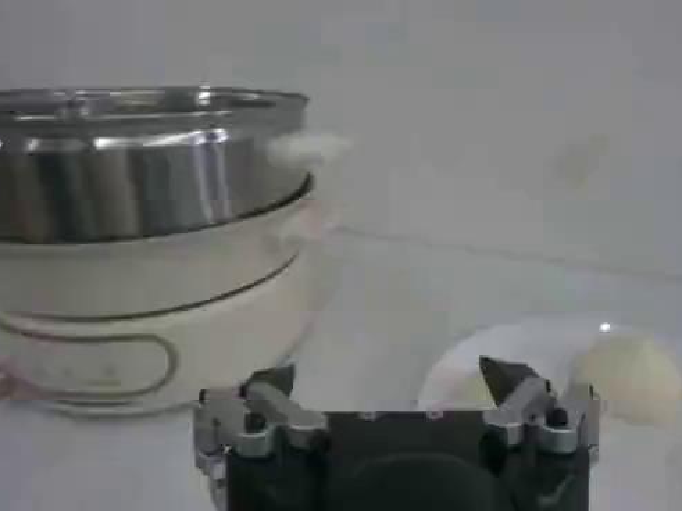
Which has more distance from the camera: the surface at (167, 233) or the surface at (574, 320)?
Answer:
The surface at (574, 320)
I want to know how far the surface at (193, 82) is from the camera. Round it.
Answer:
0.70 metres
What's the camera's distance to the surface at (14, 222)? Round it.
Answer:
0.29 metres
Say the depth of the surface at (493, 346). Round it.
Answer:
0.39 metres
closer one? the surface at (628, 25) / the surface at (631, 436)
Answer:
The surface at (631, 436)
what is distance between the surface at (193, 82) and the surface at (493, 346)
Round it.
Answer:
0.58 metres
